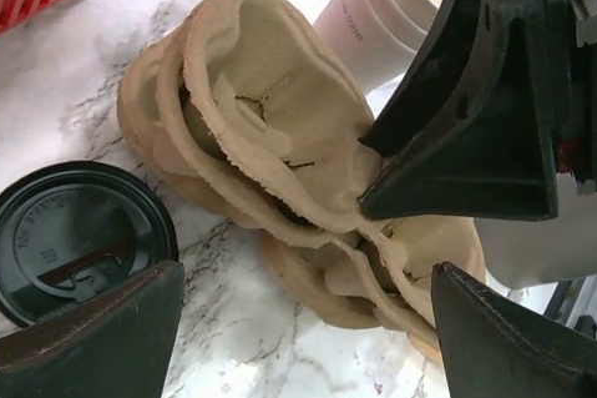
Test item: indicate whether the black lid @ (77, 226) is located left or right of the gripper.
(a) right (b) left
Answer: b
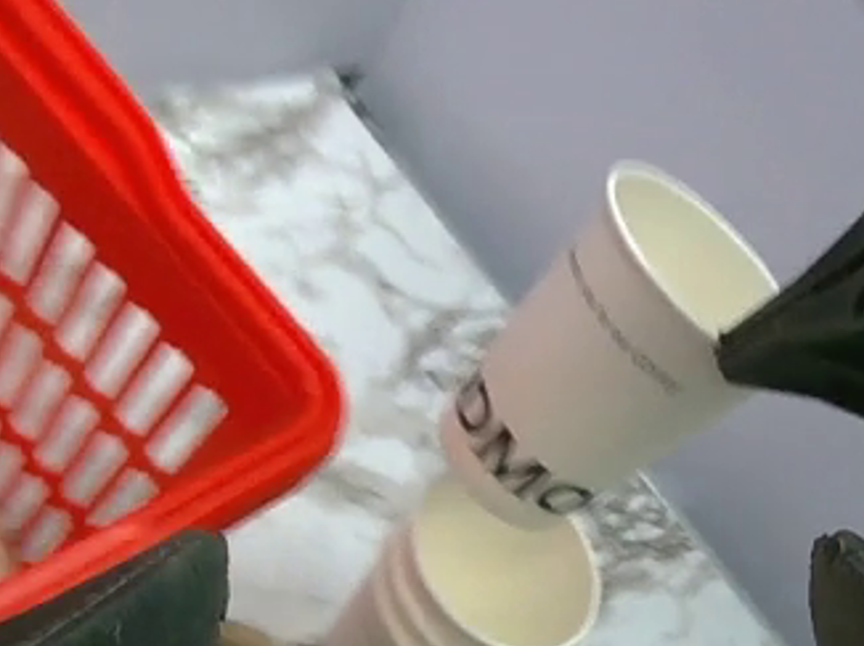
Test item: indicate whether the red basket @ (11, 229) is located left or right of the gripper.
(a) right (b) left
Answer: b
